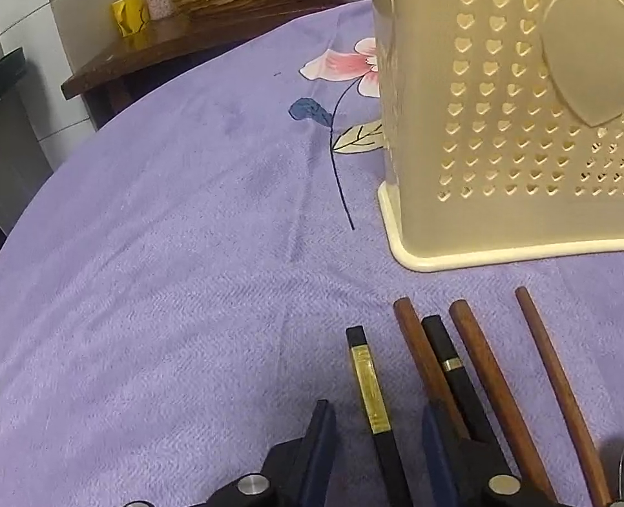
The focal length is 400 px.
Determine whether point [581, 281] or point [486, 124] is closer to the camera.
=> I'd say point [486, 124].
So how far away from us is point [61, 340] in this picture in cm?
=> Estimated at 16.5 cm.
How far back from the lens is point [275, 92] in cm?
=> About 29.9 cm from the camera.
What's the straight distance from point [61, 340] over to point [275, 92] in cm?
=> Around 23.2 cm, point to point.
From point [581, 281], how far is point [612, 393] in cm?
=> Just about 5.3 cm.
